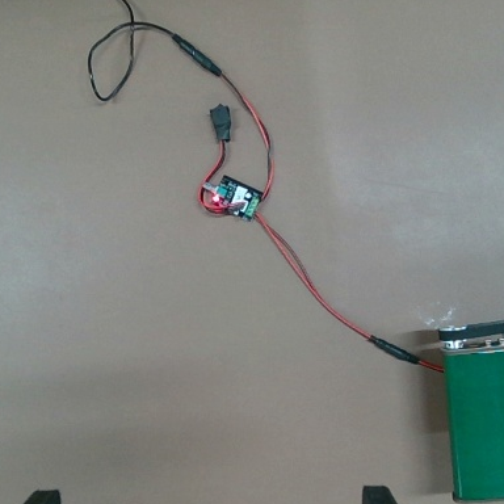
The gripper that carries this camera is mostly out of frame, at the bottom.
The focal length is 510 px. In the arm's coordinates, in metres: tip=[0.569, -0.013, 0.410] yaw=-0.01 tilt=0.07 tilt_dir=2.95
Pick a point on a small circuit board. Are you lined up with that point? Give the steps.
Small circuit board: pixel (240, 197)
Spot straight below the gripper: (264, 334)
Error right in the image ≈ -0.024 m
Error up in the image ≈ 0.154 m
Image right, in the arm's axes = (cos(yaw), sin(yaw)) = (cos(-0.01), sin(-0.01)) = (1.000, -0.010)
Image up, in the arm's axes = (-sin(yaw), cos(yaw)) = (0.010, 1.000)
Move = error right × image right + error up × image up = -0.024 × (1.000, -0.010) + 0.154 × (0.010, 1.000) = (-0.022, 0.154) m
Target = tip + move = (0.569, -0.013) + (-0.022, 0.154) = (0.547, 0.141) m
Distance to move = √((-0.022)² + 0.154²) = 0.156 m
Lined up (within 0.02 m)? 0.156 ≥ 0.02, so no
